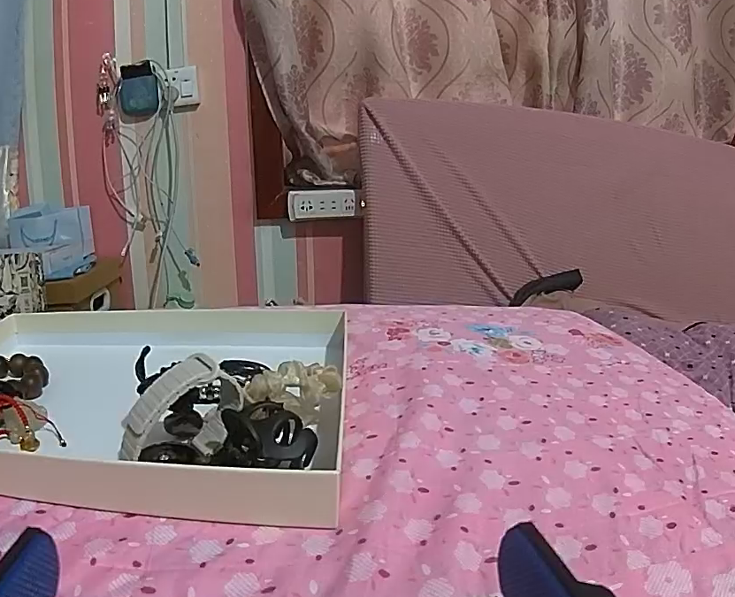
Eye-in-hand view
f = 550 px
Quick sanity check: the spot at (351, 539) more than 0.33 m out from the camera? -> No.
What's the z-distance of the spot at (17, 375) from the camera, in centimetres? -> 38.3 cm.
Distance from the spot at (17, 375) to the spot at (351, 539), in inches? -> 12.8 in.
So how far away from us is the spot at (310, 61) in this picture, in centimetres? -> 108.3 cm.
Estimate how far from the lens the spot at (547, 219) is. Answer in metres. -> 1.136 m.
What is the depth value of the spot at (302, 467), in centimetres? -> 27.8 cm.
